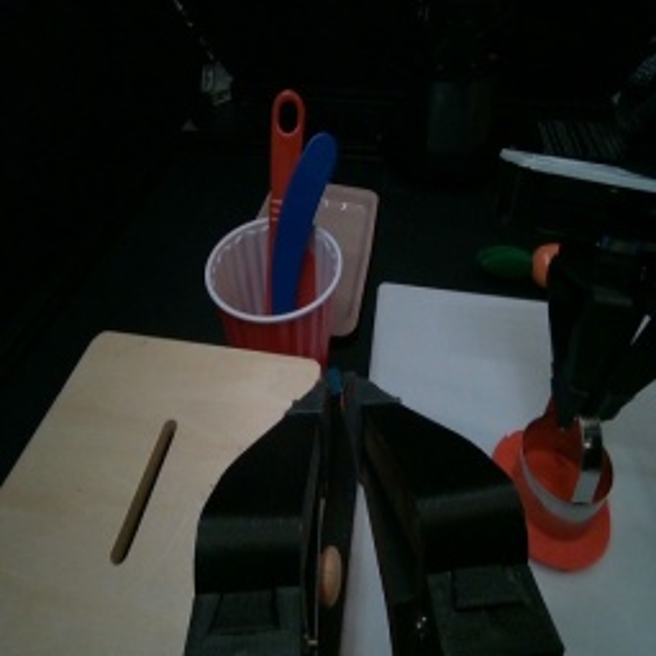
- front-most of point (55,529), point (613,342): Point (55,529).
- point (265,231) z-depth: 30.9 centimetres.
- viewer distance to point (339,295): 41.0 centimetres.
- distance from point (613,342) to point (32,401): 44.2 centimetres.
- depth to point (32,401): 35.5 centimetres.
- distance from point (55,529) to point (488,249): 39.1 centimetres.
